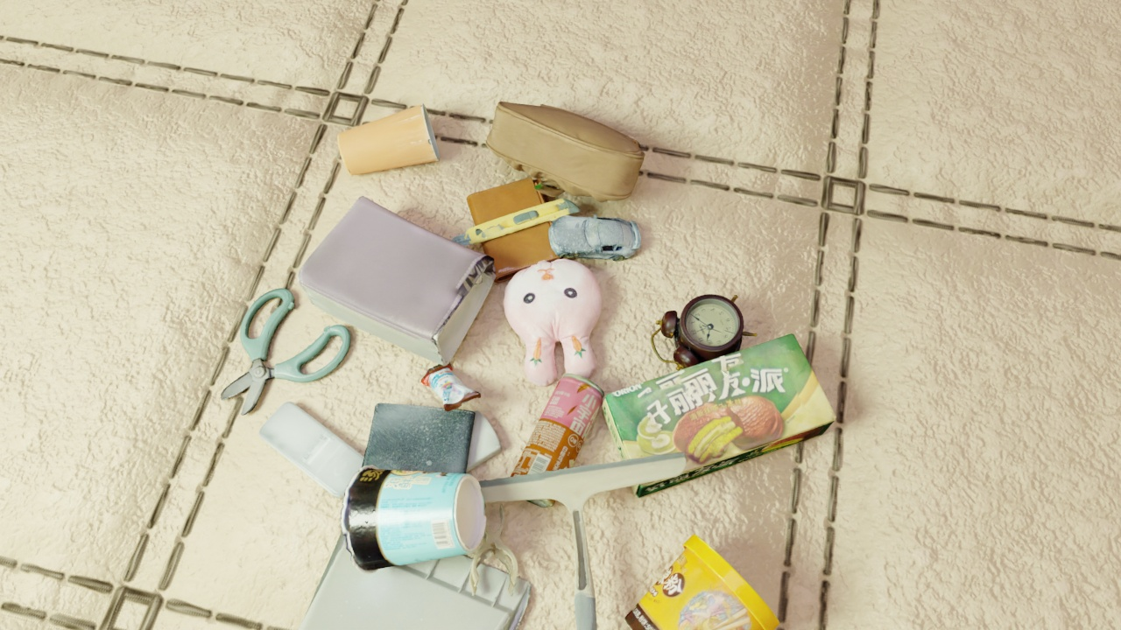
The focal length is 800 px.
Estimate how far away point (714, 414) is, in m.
0.888
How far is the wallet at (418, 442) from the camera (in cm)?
91.4
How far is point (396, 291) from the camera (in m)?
0.934
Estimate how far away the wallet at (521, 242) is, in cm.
105.0
